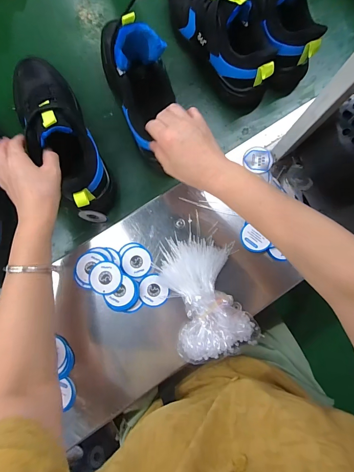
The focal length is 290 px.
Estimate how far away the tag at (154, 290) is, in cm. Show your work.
Edges: (154, 273), (154, 307)
Real span ≈ 5.2 cm
Span in pixels = 307 - 273 = 34 px
Distance = focal length · real span / span in pixels = 290 · 5.2 / 34 = 44.4 cm
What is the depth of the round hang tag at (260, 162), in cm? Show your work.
Edges: (242, 160), (273, 160)
Real span ≈ 5.4 cm
Span in pixels = 273 - 242 = 31 px
Distance = focal length · real span / span in pixels = 290 · 5.4 / 31 = 50.5 cm
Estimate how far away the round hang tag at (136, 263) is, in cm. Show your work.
Edges: (137, 244), (137, 279)
Real span ≈ 5.4 cm
Span in pixels = 279 - 244 = 35 px
Distance = focal length · real span / span in pixels = 290 · 5.4 / 35 = 44.7 cm
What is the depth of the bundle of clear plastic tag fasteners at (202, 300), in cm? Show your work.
Edges: (190, 234), (223, 356)
Real span ≈ 19.0 cm
Span in pixels = √((223 - 190)² + (356 - 234)²) = 126 px
Distance = focal length · real span / span in pixels = 290 · 19.0 / 126 = 43.7 cm
